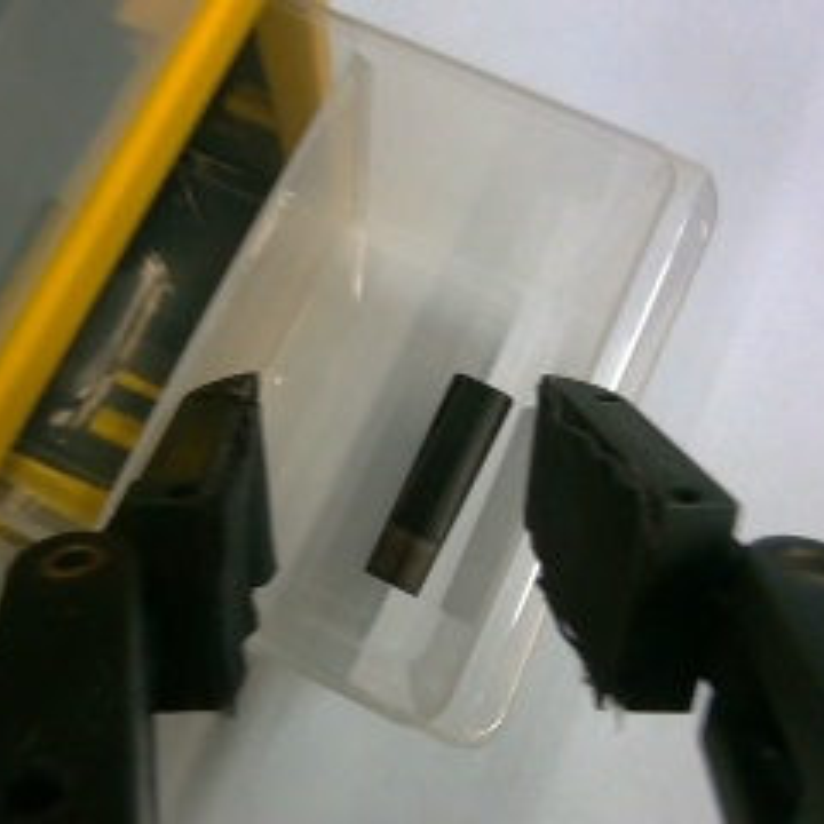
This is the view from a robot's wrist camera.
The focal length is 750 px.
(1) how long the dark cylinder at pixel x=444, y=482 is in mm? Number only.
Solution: 59
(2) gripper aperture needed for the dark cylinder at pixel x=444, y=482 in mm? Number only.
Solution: 16
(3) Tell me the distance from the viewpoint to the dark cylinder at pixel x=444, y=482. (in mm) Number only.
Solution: 198
